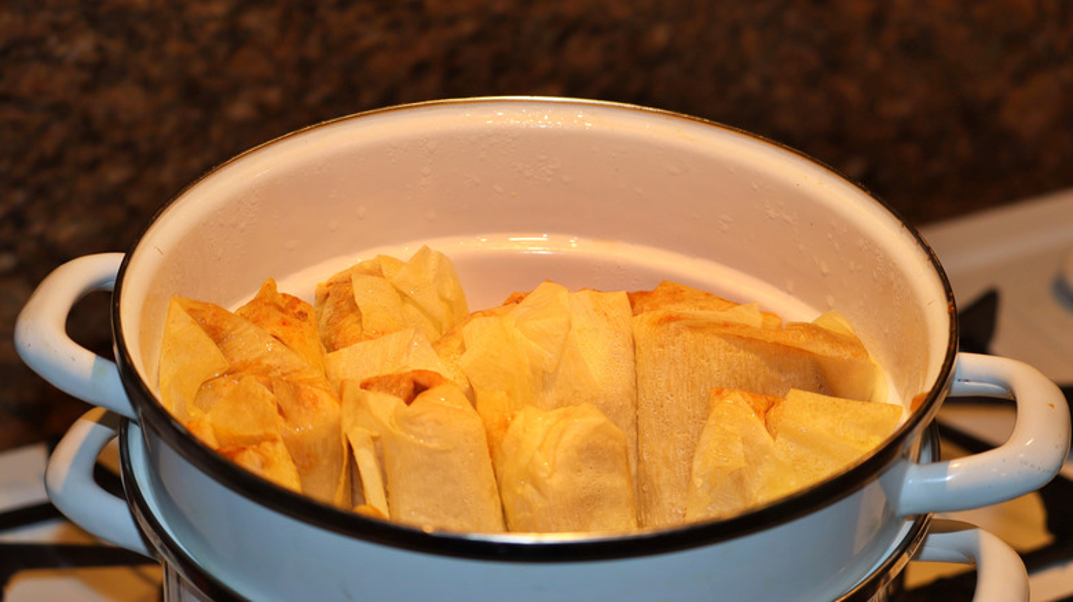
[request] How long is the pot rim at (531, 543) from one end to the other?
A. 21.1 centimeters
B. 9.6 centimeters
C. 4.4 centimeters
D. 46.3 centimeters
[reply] A.
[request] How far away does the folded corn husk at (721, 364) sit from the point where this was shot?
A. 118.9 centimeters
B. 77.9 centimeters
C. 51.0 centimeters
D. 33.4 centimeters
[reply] C.
